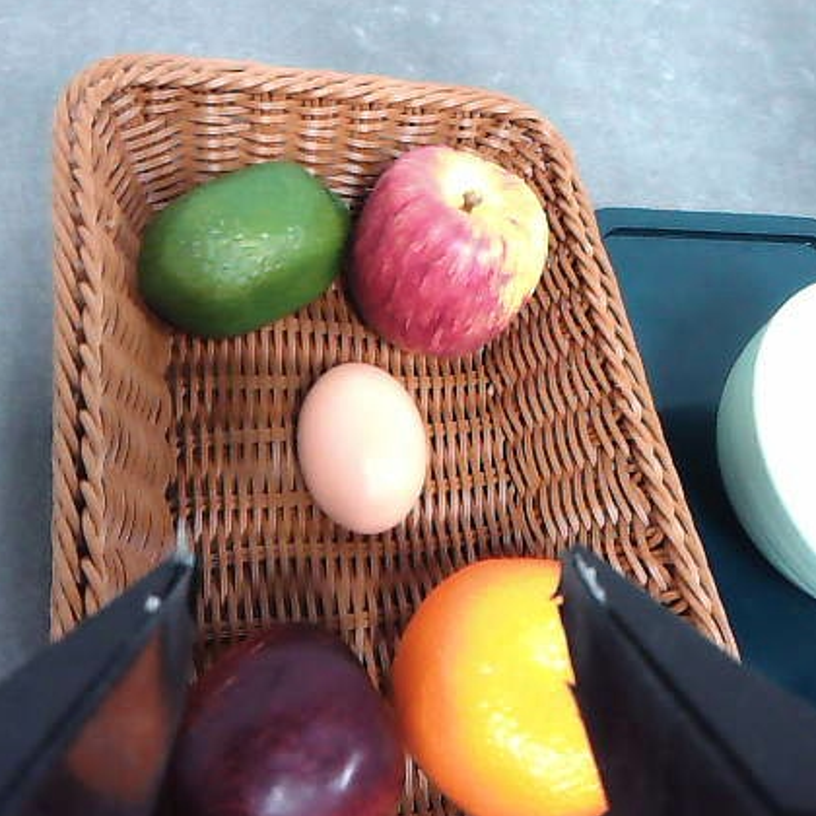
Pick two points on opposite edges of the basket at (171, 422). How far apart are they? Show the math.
Physical size ≈ 20.0 cm
Edge pixels: (55, 368), (643, 373)
Size in pixels = √((643 - 55)² + (373 - 368)²) = 588 px
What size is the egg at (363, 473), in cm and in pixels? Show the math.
Physical size ≈ 5.9 cm
Edge pixels: (363, 364), (363, 533)
Size in pixels = 533 - 364 = 169 px
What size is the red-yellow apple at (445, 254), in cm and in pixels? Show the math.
Physical size ≈ 7.5 cm
Edge pixels: (400, 345), (490, 164)
Size in pixels = √((490 - 400)² + (345 - 164)²) = 202 px
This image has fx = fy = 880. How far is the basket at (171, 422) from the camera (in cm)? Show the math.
Depth = focal length × physical size / size in pixels = 880 × 20.0 / 588 = 29.9 cm
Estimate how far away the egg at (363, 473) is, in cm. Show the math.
Depth = focal length × physical size / size in pixels = 880 × 5.9 / 169 = 30.7 cm
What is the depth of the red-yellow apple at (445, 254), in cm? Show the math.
Depth = focal length × physical size / size in pixels = 880 × 7.5 / 202 = 32.7 cm
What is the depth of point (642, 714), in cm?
9.5
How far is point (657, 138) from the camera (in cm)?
48.0
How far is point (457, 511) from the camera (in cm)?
33.1
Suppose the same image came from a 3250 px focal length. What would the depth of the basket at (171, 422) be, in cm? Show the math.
Depth = focal length × physical size / size in pixels = 3250 × 20.0 / 588 = 110.5 cm
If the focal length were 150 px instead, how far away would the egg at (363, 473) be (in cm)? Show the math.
Depth = focal length × physical size / size in pixels = 150 × 5.9 / 169 = 5.2 cm
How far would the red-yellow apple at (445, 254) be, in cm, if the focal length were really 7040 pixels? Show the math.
Depth = focal length × physical size / size in pixels = 7040 × 7.5 / 202 = 261.4 cm
